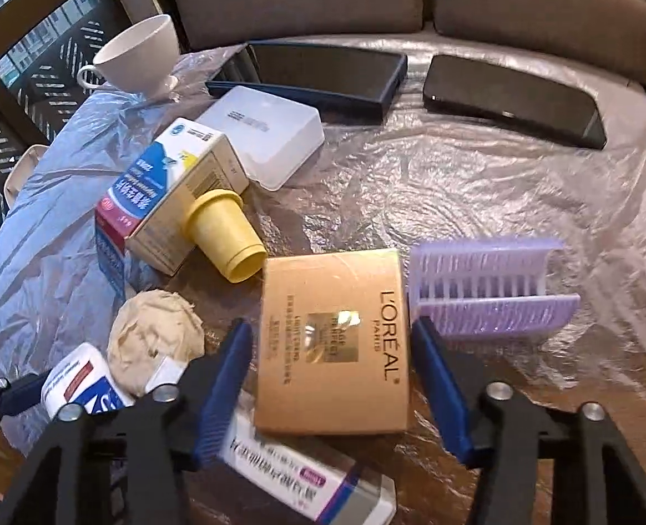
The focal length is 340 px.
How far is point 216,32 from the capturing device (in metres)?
1.07

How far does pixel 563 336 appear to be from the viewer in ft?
0.43

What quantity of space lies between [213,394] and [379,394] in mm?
44

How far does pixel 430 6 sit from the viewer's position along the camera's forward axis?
2.940 feet

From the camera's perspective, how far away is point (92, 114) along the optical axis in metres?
0.30

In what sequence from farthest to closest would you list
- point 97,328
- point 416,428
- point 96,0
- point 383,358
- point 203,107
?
point 96,0 > point 203,107 > point 97,328 > point 416,428 > point 383,358

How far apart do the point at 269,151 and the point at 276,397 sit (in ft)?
0.44

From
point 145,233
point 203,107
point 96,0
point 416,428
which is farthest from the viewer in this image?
point 96,0

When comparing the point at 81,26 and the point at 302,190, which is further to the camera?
the point at 81,26

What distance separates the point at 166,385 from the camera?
0.08m

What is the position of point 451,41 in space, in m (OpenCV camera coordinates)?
(0.429, -0.739, 0.914)

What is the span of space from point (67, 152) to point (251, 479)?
36.3 cm

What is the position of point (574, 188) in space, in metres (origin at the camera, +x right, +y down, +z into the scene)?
(0.153, -0.043, 0.163)

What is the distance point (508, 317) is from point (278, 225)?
12.5cm

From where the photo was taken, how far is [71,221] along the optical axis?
22.5cm

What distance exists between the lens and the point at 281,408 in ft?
0.30

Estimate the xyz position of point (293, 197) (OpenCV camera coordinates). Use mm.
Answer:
(-17, -37, 192)

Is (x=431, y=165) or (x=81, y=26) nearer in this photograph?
(x=431, y=165)

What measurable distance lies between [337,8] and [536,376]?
1201 mm

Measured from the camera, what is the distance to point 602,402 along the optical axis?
112 millimetres

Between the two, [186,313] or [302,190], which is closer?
[186,313]

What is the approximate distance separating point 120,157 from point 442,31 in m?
1.14

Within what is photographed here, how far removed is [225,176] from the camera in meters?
0.18
